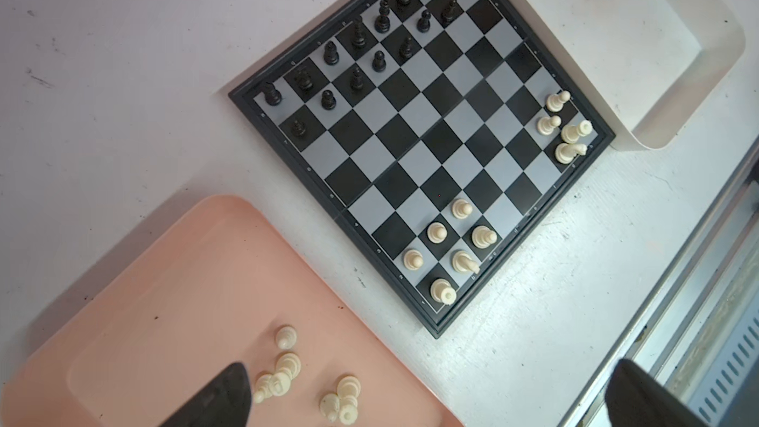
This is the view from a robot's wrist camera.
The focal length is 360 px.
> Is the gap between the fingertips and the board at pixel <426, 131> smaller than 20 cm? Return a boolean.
False
